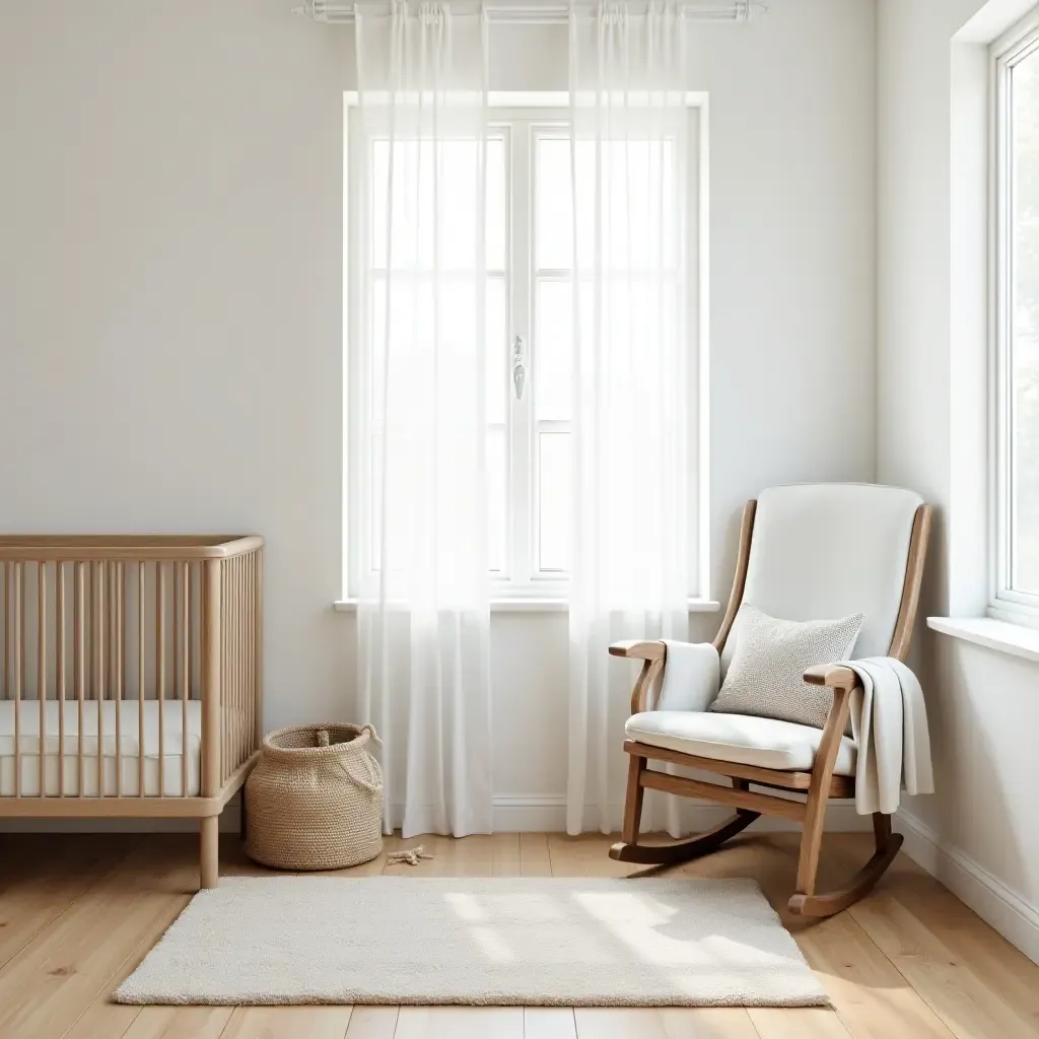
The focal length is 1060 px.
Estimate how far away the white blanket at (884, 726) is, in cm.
250.6
